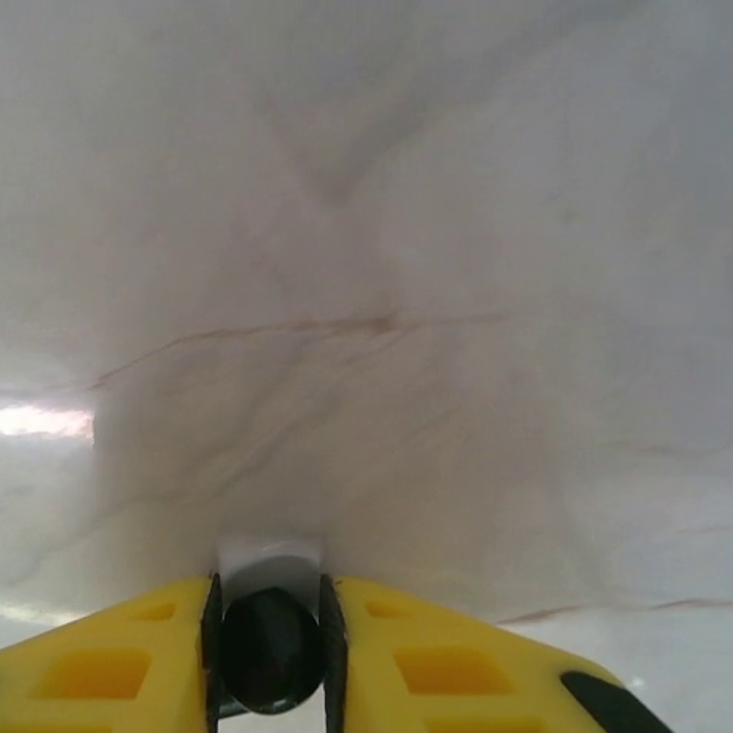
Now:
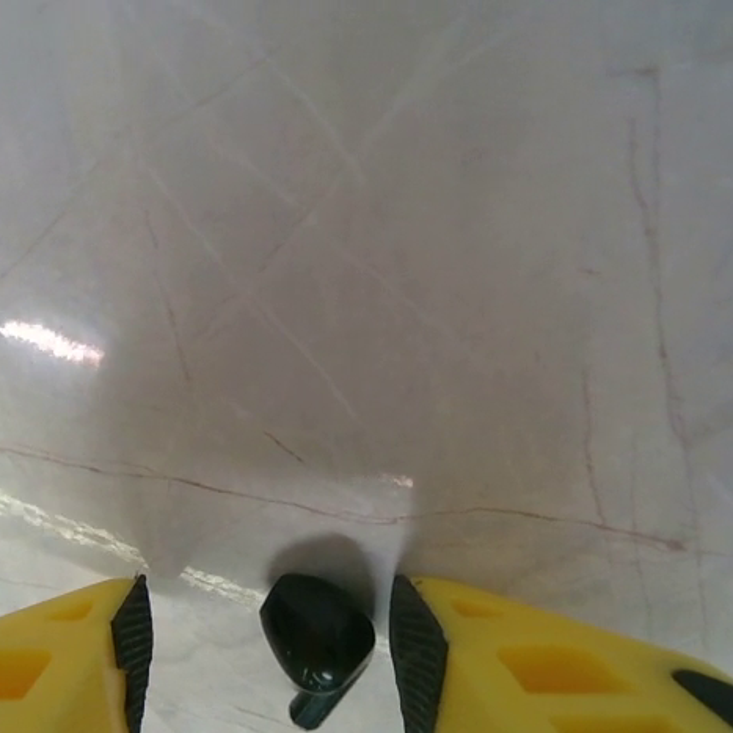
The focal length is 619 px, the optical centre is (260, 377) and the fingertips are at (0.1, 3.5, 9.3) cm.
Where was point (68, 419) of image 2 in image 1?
out of view
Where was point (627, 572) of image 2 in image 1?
[348, 373]
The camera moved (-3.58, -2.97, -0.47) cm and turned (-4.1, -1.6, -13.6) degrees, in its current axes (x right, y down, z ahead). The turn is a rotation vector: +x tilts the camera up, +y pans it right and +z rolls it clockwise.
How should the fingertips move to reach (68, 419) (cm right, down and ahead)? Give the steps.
Match in image 1: out of view, so can't triangulate
Depth ≈ 8.6 cm
Right of the camera = (x − centre x) × depth ÷ focal length = (68 − 260) × 8.6 ÷ 619 = -2.7 cm
Down from the camera = (y − centre y) × depth ÷ focal length = (419 − 377) × 8.6 ÷ 619 = 0.6 cm
From the fingertips = (right, down, depth) − fingertips = (-2.7, 0.6, 8.6) − (0.1, 3.5, 9.3) = (-2.8, -2.9, -0.7) cm
Between the fingers? no
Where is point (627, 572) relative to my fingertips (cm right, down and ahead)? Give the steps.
Match in image 1: (348, 373)
Lens distortion: small
Without the rotation = (348, 373) rotated by (4.1, 1.6, 13.6) degrees = (369, 352)
Disparity in x = 369 − 627 = -258 px
Pixels from centre = 369 − 260 = 109 px
Depth = (focal length × move right − pixels from centre × move ahead) ÷ disparity = (619 × (-3.58) − 109 × (-0.47)) ÷ (-258) = (-2216.02 − (-51.23)) ÷ (-258) = -2164.79 ÷ (-258) = 8.4 cm
Right of the camera = (x − centre x) × depth ÷ focal length = (627 − 260) × 8.4 ÷ 619 = 5.0 cm
Down from the camera = (y − centre y) × depth ÷ focal length = (572 − 377) × 8.4 ÷ 619 = 2.6 cm
From the fingertips = (right, down, depth) − fingertips = (5.0, 2.6, 8.4) − (0.1, 3.5, 9.3) = (4.9, -0.9, -0.9) cm
Between the fingers? maybe
